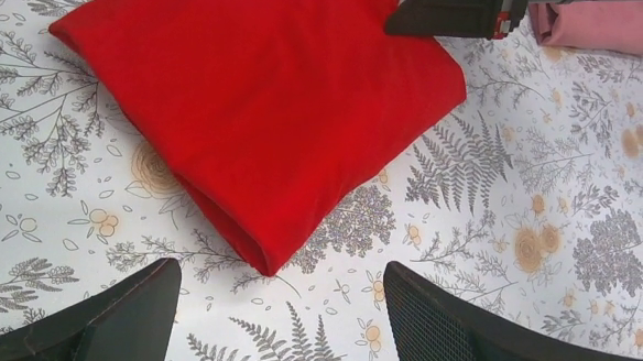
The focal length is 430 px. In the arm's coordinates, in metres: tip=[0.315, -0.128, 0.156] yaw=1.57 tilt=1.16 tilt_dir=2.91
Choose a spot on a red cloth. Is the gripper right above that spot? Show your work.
Red cloth: at (252, 62)
Where the gripper would land: (174, 289)
Error right in the image ≈ 0.037 m
Error up in the image ≈ 0.153 m
Image right, in the arm's axes = (cos(yaw), sin(yaw)) = (cos(1.57), sin(1.57)) = (0.001, 1.000)
Image up, in the arm's axes = (-sin(yaw), cos(yaw)) = (-1.000, 0.001)
Move = error right × image right + error up × image up = 0.037 × (0.001, 1.000) + 0.153 × (-1.000, 0.001) = (-0.153, 0.037) m
New position = tip + move = (0.315, -0.128) + (-0.153, 0.037) = (0.162, -0.091) m
Length of the move = √((-0.153)² + 0.037²) = 0.157 m
Lined up (within 0.02 m)? 0.157 ≥ 0.02, so no
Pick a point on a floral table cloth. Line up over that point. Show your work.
Floral table cloth: at (512, 205)
Where the gripper would land: (174, 289)
Error right in the image ≈ 0.333 m
Error up in the image ≈ 0.094 m
Image right, in the arm's axes = (cos(yaw), sin(yaw)) = (cos(1.57), sin(1.57)) = (0.001, 1.000)
Image up, in the arm's axes = (-sin(yaw), cos(yaw)) = (-1.000, 0.001)
Move = error right × image right + error up × image up = 0.333 × (0.001, 1.000) + 0.094 × (-1.000, 0.001) = (-0.094, 0.333) m
New position = tip + move = (0.315, -0.128) + (-0.094, 0.333) = (0.221, 0.205) m
Length of the move = √((-0.094)² + 0.333²) = 0.346 m
Lined up already (within 0.02 m)? 0.346 ≥ 0.02, so no
